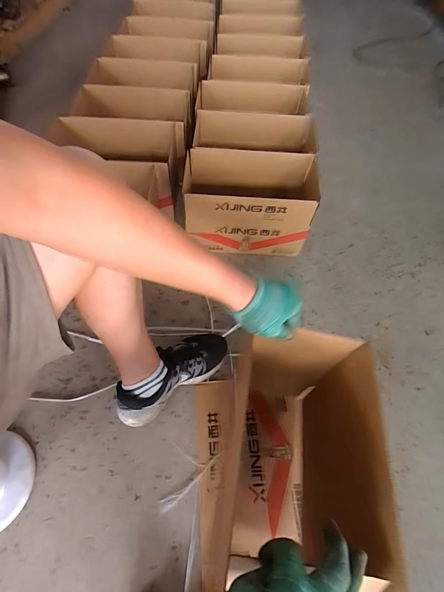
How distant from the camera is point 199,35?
4.215 feet

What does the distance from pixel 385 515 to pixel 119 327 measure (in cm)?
44.3

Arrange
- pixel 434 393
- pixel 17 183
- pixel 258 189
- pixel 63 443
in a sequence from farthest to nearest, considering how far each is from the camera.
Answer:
pixel 258 189 > pixel 434 393 > pixel 63 443 > pixel 17 183

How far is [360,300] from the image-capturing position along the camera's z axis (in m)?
0.901

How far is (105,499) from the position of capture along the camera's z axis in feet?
2.006

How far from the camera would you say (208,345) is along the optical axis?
2.496 feet

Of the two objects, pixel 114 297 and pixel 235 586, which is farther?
pixel 114 297

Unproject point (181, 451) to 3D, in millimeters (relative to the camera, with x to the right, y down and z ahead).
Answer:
(-89, 338, 665)

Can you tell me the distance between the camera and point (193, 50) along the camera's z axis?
1.175m

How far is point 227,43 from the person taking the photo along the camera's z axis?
4.078 feet

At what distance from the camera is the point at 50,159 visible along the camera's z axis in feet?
0.899

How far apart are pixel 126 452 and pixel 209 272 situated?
50.3cm

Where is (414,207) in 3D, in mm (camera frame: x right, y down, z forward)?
(661, -303, 1102)

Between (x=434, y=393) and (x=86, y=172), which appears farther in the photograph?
(x=434, y=393)

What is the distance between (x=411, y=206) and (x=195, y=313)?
84.7 centimetres

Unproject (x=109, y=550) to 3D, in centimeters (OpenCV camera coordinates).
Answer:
(-21.3, 48.0, 56.9)

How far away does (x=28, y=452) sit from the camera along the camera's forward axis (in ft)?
2.087

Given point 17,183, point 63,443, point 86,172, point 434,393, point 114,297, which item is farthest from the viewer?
point 434,393

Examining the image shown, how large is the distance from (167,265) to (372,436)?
35.7 cm

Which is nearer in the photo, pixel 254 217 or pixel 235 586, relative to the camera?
pixel 235 586

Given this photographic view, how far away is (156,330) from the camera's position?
81.0 centimetres

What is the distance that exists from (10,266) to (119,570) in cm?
57.5

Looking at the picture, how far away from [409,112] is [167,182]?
1.242m
